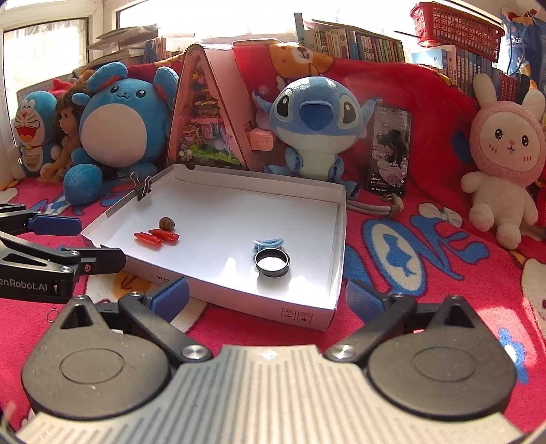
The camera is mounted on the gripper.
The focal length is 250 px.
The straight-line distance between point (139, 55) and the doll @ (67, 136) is 10.1 inches.
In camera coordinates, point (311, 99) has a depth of 12.9 inches.
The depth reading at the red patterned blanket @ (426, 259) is 10.9 inches.
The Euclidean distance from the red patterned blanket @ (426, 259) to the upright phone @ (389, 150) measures 8.6 inches.
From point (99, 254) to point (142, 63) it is 20.5 inches.
